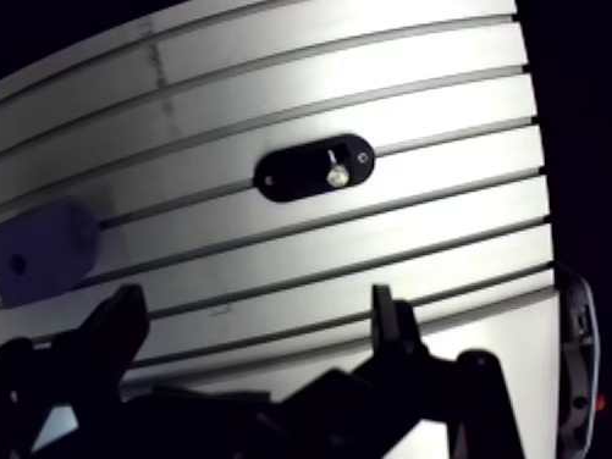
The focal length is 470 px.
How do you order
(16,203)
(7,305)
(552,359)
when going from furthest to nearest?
(552,359), (16,203), (7,305)

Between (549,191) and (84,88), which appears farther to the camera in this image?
(549,191)

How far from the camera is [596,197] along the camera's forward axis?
54.69 inches

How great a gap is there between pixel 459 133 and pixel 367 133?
8.7 centimetres

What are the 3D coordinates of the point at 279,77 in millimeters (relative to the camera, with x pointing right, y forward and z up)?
(-24, 386, 130)

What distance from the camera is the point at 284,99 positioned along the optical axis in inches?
15.38

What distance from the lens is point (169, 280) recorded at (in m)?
0.434

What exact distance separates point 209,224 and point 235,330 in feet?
0.355

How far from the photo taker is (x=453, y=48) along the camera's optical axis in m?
0.380

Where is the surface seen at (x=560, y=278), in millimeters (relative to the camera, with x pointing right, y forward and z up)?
(267, 440, -51)

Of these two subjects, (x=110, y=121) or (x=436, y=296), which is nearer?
(x=110, y=121)

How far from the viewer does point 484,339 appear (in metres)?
0.439

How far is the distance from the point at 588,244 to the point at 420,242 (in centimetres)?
135.9

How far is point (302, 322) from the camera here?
44.6cm

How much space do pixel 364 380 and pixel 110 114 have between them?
37.7cm

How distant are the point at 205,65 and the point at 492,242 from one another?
31.2 cm

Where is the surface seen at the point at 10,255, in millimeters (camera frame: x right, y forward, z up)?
(-261, 352, -21)

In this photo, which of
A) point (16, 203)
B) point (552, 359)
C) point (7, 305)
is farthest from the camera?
point (552, 359)

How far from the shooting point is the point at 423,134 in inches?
15.73

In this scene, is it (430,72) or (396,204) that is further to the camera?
(396,204)

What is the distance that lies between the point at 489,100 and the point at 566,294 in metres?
0.220

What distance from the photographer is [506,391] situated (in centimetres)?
10.2

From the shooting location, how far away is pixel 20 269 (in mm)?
360
